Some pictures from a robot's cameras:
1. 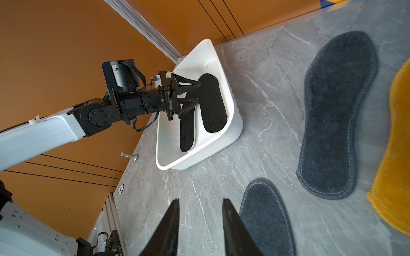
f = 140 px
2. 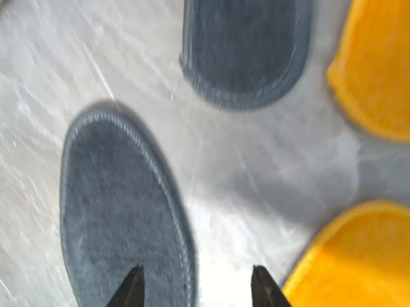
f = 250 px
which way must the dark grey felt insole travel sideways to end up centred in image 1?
left
